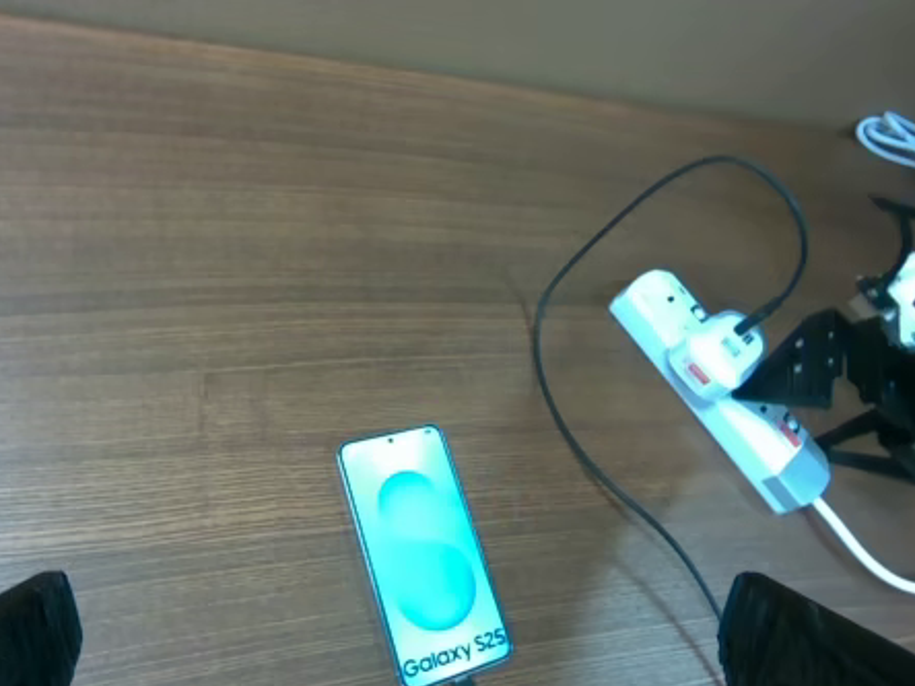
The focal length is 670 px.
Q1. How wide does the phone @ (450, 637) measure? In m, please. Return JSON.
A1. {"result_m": 0.069}

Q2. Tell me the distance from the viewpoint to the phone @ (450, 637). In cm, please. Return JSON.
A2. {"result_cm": 38.0}

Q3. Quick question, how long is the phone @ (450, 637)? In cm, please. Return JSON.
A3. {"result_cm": 14.6}

